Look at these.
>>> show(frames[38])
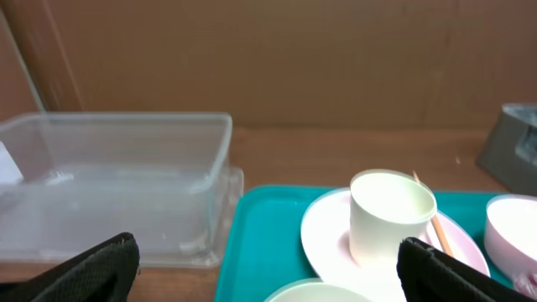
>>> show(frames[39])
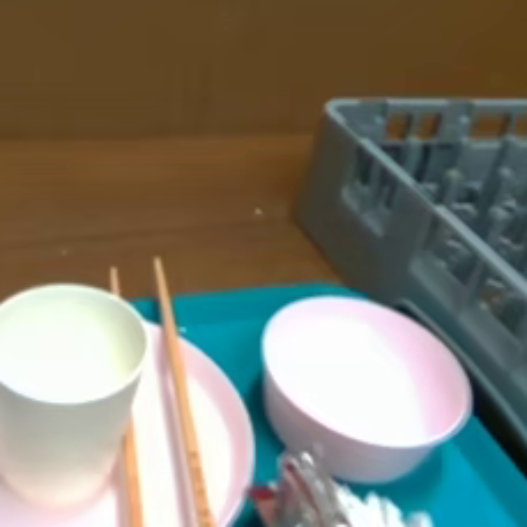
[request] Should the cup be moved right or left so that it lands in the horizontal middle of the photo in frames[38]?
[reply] Left
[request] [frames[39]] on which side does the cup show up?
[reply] Left
